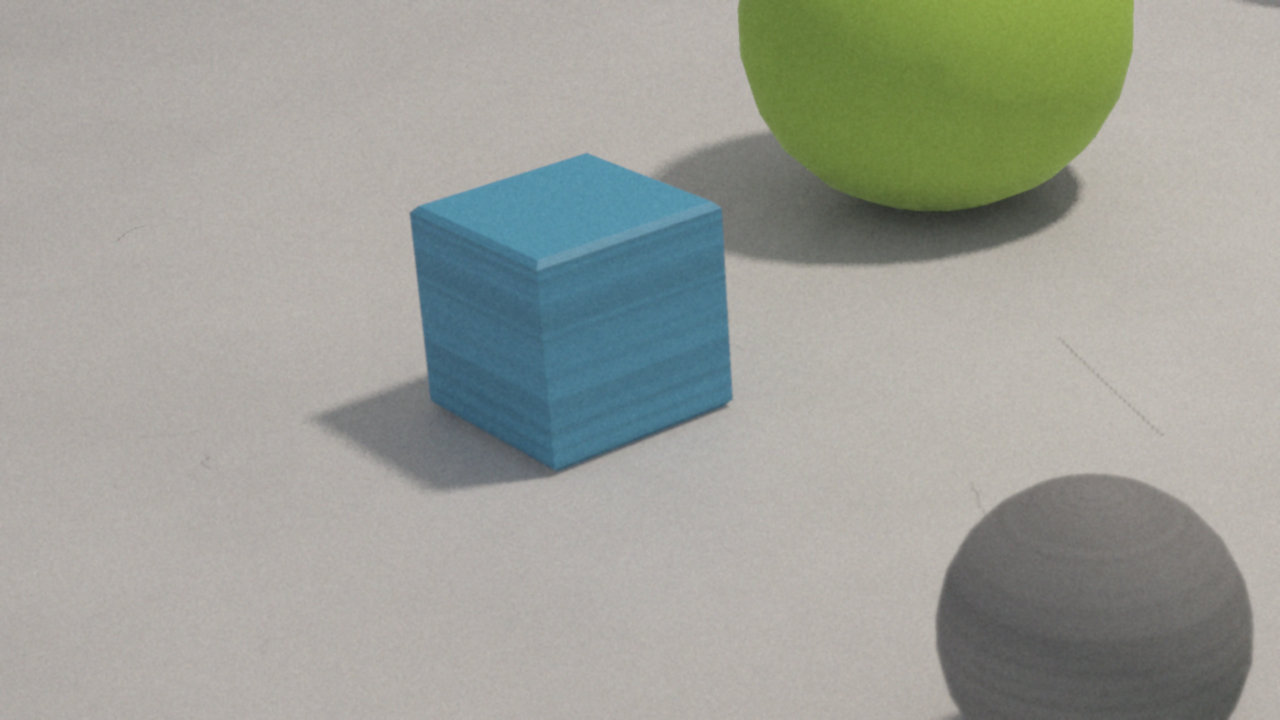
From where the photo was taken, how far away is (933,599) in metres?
0.390

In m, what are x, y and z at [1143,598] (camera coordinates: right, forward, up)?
(0.064, 0.318, -0.030)

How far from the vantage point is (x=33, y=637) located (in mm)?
399

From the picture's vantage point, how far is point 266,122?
62.7 cm

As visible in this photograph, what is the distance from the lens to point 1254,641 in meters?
0.373

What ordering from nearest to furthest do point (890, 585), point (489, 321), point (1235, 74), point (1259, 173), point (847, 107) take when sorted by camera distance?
1. point (890, 585)
2. point (489, 321)
3. point (847, 107)
4. point (1259, 173)
5. point (1235, 74)

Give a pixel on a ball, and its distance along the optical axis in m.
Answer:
[1094, 608], 0.318 m

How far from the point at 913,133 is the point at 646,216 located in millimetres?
87

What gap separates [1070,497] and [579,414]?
127mm

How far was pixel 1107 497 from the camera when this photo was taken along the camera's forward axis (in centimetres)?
32.8

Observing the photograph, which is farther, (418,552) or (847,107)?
(847,107)

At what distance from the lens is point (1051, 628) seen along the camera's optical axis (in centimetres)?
31.9

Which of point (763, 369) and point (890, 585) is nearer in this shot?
point (890, 585)

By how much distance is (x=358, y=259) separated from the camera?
0.538 m

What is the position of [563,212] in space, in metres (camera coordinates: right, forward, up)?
(-0.013, 0.443, 0.026)

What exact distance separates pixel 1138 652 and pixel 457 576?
0.424ft

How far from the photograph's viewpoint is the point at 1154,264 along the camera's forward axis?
0.506 meters

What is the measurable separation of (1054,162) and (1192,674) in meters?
0.216
